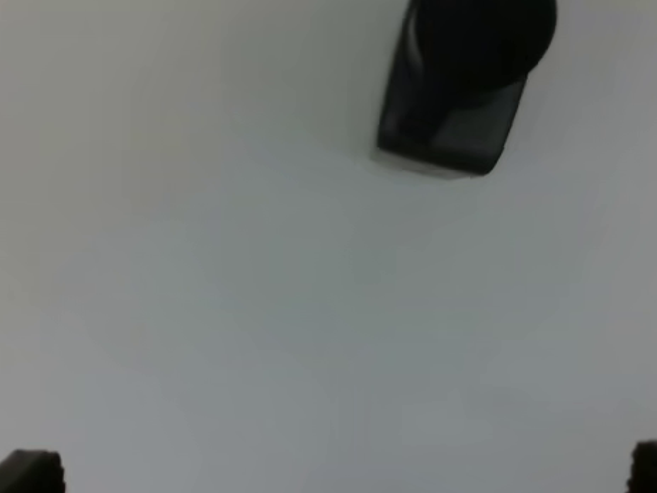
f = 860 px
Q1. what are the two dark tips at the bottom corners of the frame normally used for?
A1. They look like gripper fingertips, which are used to grasp and hold objects.

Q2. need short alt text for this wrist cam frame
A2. Black object on a plain pale surface

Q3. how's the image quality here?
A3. Soft and slightly blurry, with dull lighting

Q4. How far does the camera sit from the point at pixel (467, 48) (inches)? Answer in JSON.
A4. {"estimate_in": 8.0}

